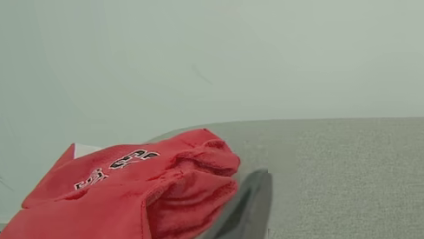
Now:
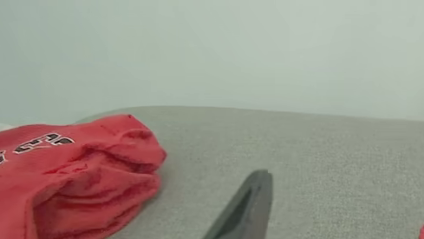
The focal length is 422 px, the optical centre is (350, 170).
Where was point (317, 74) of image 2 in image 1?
[354, 81]
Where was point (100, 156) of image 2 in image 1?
[189, 163]
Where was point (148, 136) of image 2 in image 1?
[222, 146]
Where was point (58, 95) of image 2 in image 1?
[117, 122]
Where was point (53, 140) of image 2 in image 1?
[141, 155]
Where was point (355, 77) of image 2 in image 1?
[390, 81]
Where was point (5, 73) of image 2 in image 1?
[68, 106]
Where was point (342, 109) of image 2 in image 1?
[380, 113]
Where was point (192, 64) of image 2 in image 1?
[238, 83]
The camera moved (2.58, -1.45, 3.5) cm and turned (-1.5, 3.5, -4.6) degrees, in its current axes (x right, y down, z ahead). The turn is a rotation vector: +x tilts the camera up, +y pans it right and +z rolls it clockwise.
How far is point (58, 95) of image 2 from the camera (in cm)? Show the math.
Same point in image 1: (117, 122)
Lens distortion: too large to triangulate
Estimated depth ≈ 65.7 cm
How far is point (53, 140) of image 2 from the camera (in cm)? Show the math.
Same point in image 1: (141, 155)
Lens distortion: too large to triangulate
Estimated depth ≈ 31.6 cm
